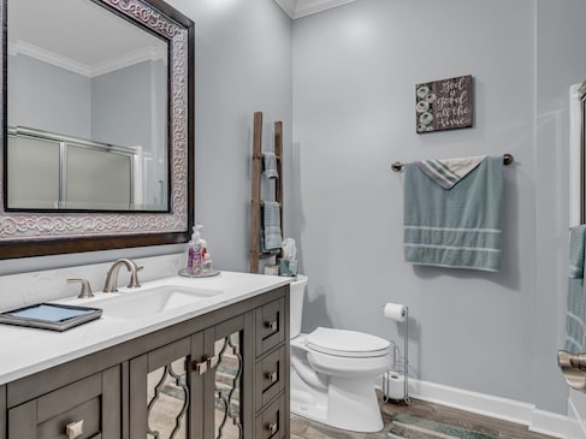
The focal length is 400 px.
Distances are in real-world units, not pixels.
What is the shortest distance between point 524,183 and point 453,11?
1103mm

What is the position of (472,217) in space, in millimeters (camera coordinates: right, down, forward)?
(1014, -14, 2344)

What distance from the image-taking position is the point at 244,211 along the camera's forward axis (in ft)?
7.50

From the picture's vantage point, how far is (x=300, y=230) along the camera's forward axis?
2.90 metres

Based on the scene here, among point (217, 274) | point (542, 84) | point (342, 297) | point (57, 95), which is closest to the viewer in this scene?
point (57, 95)

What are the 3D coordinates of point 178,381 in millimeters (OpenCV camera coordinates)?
(-313, 443, 1059)

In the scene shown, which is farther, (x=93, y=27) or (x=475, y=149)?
(x=475, y=149)

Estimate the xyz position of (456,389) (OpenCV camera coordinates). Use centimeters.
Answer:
(96, 100, 244)

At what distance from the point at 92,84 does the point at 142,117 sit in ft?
0.79

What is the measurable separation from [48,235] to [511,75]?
2.44 m

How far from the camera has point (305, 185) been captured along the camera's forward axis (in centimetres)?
287

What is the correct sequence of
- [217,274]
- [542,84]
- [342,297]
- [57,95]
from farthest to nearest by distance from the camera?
[342,297] → [542,84] → [217,274] → [57,95]

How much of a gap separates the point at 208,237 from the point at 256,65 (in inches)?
45.3

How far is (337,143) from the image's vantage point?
276cm

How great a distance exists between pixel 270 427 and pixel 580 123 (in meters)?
2.00

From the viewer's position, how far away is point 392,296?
8.50ft

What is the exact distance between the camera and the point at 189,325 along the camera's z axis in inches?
42.9

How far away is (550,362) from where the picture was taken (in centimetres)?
217

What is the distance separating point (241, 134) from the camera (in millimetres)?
2250

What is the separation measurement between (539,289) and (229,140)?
6.00ft

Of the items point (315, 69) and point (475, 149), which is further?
point (315, 69)

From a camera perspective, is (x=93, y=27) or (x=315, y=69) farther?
(x=315, y=69)

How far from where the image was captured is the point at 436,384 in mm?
2489
